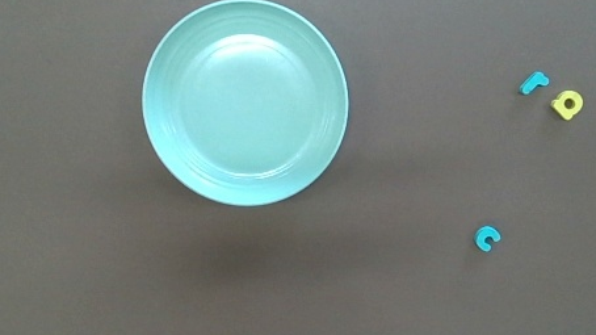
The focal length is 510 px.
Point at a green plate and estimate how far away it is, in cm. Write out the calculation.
Location: (247, 101)
Edge pixels: (142, 102), (348, 102)
Size in pixels = 348 − 142 = 206 px
Real size ≈ 19.7 cm
Distance = focal length × real size ÷ size in pixels = 510 × 19.7 ÷ 206 = 48.8 cm
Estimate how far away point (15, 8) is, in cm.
49.5
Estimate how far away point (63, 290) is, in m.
0.564
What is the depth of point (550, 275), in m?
0.547
